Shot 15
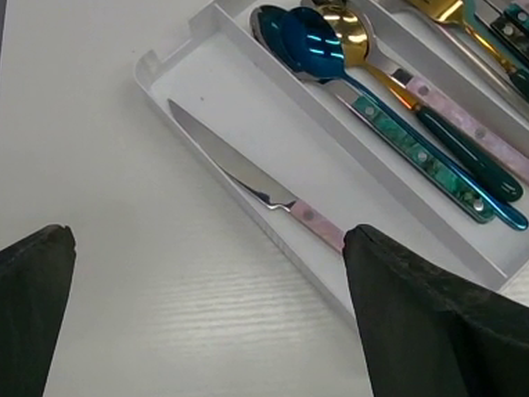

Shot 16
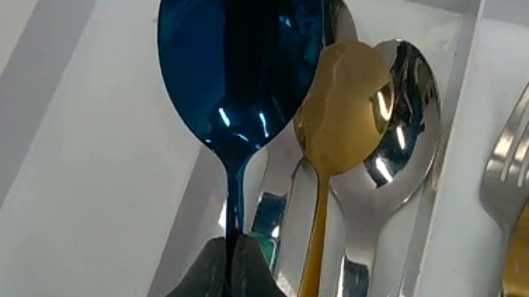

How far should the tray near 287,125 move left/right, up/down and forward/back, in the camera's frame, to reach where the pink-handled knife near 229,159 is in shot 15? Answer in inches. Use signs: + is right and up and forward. (-1.6, -1.0, -0.2)
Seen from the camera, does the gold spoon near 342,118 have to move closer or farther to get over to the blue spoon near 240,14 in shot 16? closer
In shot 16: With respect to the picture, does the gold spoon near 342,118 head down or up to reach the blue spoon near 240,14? up
